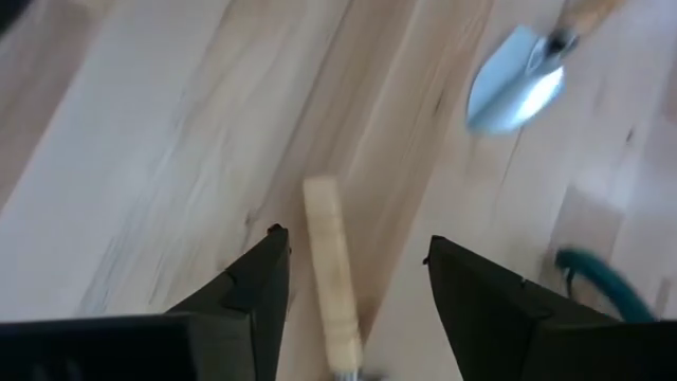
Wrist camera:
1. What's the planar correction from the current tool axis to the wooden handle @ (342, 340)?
Left by 9mm; down by 72mm
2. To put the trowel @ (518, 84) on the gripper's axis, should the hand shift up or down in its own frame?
Up
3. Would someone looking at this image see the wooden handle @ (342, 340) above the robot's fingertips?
No
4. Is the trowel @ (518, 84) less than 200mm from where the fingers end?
Yes
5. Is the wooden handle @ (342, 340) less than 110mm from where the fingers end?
Yes
